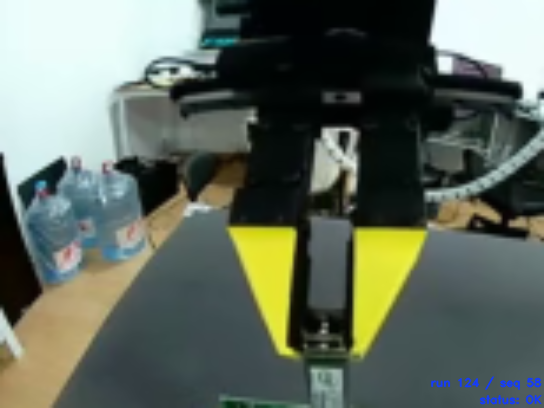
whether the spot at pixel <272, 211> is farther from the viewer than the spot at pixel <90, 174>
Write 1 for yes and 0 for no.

0

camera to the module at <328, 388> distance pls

12.0 cm.

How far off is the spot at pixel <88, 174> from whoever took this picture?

192.3 cm.

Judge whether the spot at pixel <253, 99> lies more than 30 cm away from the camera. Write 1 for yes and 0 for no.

0

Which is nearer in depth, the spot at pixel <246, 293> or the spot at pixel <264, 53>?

The spot at pixel <264, 53>.

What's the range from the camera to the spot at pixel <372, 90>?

13.1 cm.

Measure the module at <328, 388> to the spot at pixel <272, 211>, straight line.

6.3 cm.

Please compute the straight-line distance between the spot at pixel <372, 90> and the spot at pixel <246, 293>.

34.9 cm.

